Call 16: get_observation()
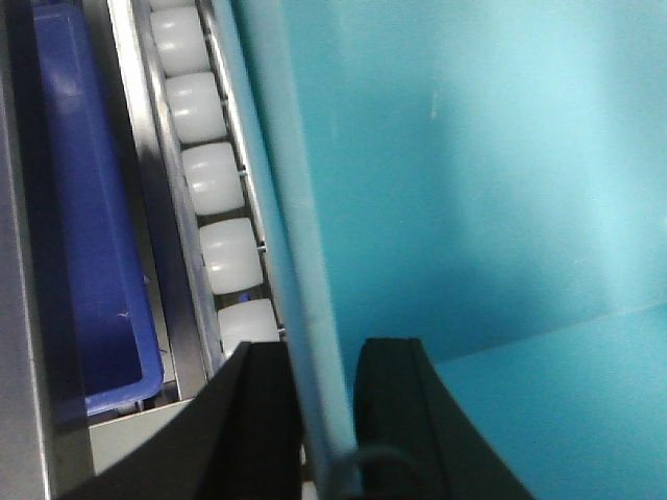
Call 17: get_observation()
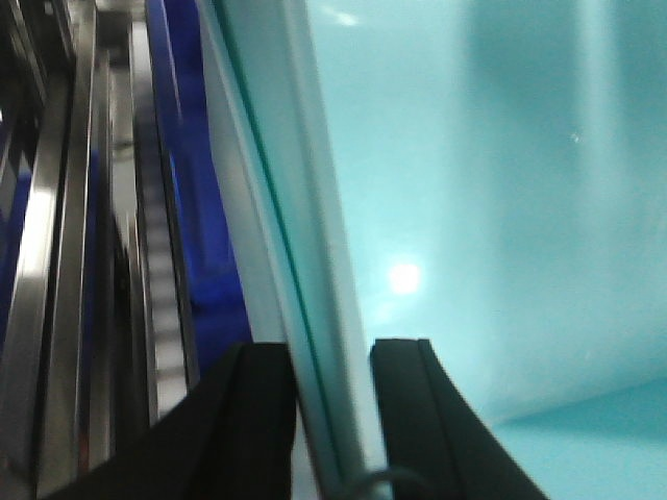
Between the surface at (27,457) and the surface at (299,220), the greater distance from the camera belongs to the surface at (27,457).
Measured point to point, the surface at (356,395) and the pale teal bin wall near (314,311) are 1.6 centimetres apart.
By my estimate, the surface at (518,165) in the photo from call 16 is 20.3 centimetres from the camera.
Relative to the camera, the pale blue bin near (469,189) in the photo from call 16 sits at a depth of 20.9 centimetres.
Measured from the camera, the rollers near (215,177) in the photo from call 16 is 24.5 centimetres away.
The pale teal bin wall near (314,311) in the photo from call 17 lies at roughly 9.2 centimetres from the camera.
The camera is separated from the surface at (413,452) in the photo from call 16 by 7.5 centimetres.
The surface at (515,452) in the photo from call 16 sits 17.6 centimetres from the camera.
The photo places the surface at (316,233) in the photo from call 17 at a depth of 8.9 centimetres.
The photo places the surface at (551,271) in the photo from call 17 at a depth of 22.6 centimetres.
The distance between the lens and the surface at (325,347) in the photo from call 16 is 8.5 centimetres.
